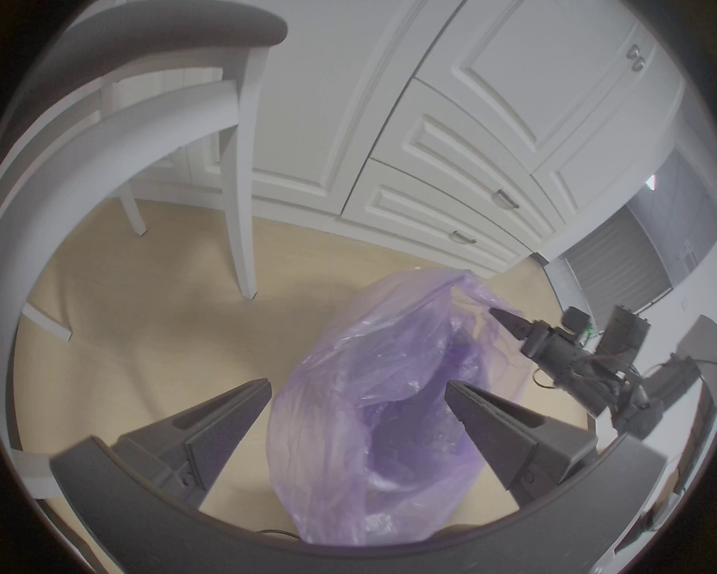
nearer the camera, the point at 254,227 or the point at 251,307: The point at 251,307.
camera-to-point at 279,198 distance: 44.3 centimeters.
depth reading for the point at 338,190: 43.5 centimeters.
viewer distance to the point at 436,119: 28.4 centimeters.
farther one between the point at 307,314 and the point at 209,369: The point at 307,314.
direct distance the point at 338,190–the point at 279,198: 15.3 centimeters.
